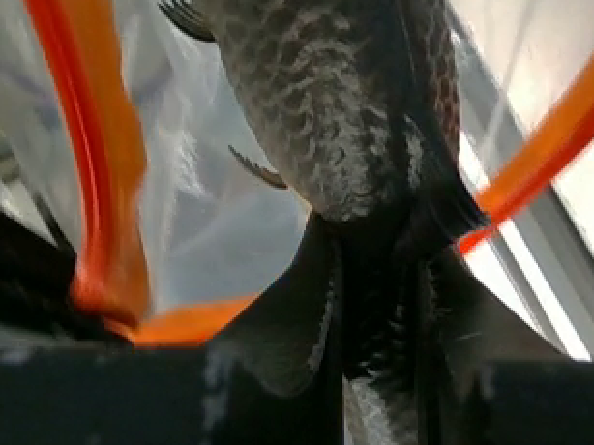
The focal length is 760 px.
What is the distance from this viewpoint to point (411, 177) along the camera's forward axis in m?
0.122

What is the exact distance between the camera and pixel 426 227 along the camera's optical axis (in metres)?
0.122

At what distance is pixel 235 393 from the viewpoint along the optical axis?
4.2 centimetres

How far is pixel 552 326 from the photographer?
1.004 ft

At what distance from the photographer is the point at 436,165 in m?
0.122

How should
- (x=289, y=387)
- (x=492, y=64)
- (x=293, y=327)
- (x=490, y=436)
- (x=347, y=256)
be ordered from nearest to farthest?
(x=490, y=436) < (x=289, y=387) < (x=293, y=327) < (x=347, y=256) < (x=492, y=64)

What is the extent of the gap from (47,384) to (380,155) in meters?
0.093

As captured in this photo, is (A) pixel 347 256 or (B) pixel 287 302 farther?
(A) pixel 347 256

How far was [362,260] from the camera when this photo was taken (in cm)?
12.5

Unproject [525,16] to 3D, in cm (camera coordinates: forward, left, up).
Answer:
(24.2, -7.9, 7.1)

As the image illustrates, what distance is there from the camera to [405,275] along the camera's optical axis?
0.123 metres

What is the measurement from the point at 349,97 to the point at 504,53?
15.7cm

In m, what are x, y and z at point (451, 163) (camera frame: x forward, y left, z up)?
(0.124, -0.026, 0.010)

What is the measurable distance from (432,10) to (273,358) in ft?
0.233

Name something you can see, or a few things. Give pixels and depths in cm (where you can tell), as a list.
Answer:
- grey fish (302, 2): 12.1 cm
- red-orange zipper (74, 78)
- clear zip-top bag (248, 196)

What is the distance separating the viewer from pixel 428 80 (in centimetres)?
12.2

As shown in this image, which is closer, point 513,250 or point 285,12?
point 285,12

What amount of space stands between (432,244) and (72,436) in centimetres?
9.6
